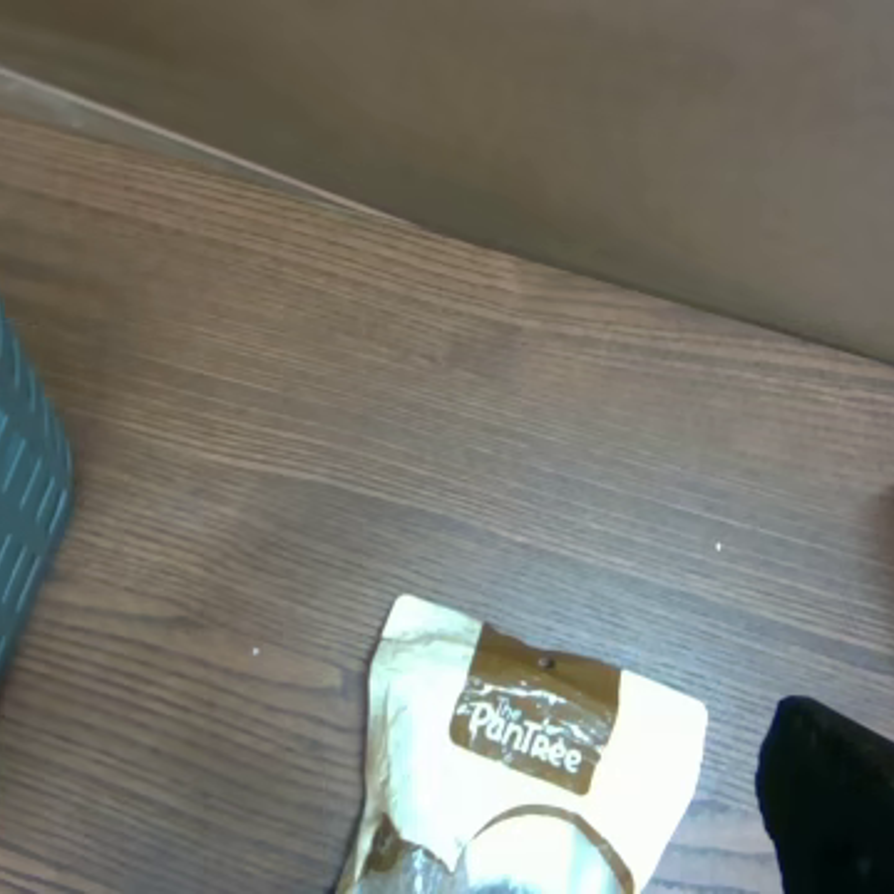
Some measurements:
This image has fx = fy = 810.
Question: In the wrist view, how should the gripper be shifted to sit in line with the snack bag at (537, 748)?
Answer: Centering the claw on the snack bag means moving it 7.7cm to the right and 20.4cm down.

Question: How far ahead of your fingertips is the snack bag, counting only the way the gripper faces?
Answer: For the fingertips to be even with the snack bag, the arm must advance 19.1cm.

